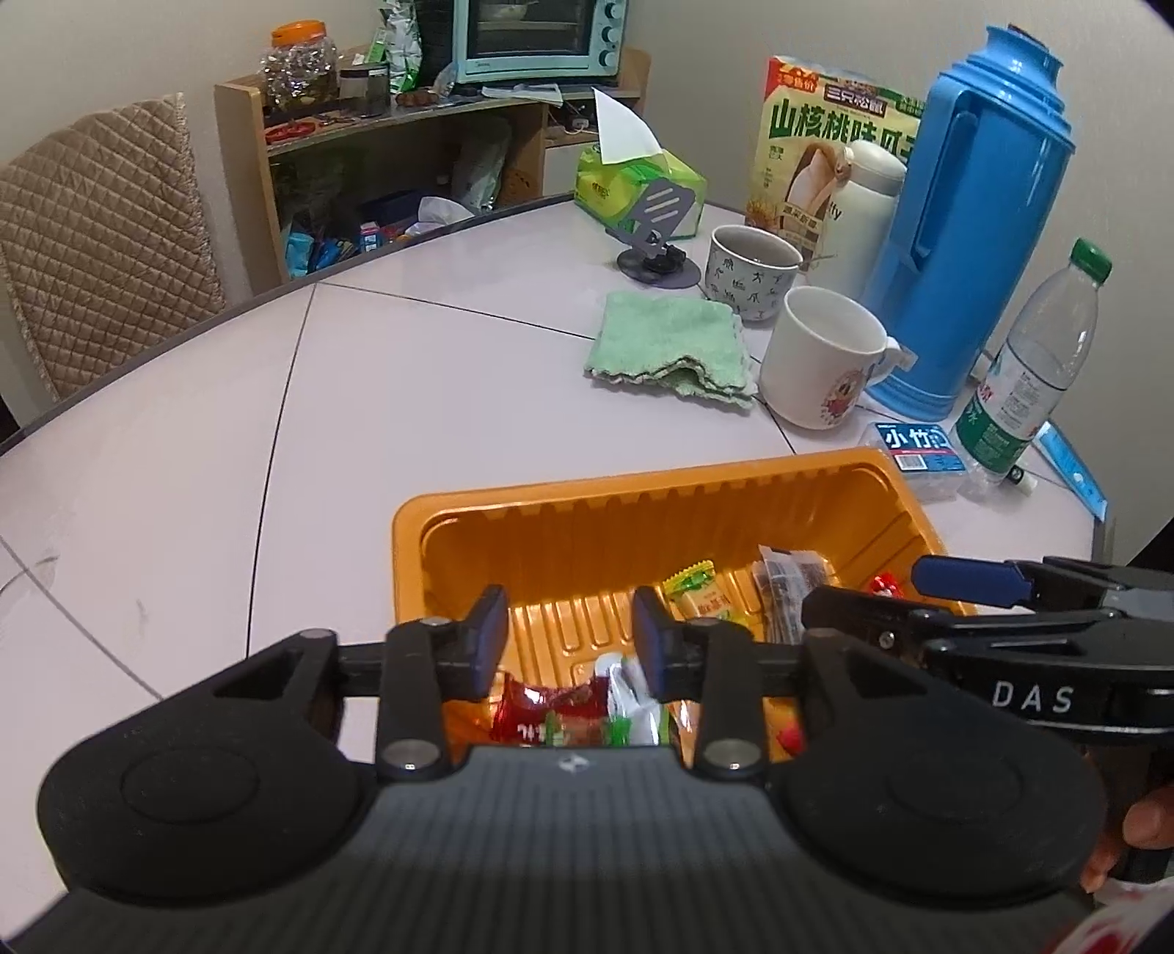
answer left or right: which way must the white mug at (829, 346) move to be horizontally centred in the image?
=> Left.
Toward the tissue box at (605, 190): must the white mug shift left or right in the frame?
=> Left.
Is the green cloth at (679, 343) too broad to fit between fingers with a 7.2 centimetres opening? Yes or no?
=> Yes.
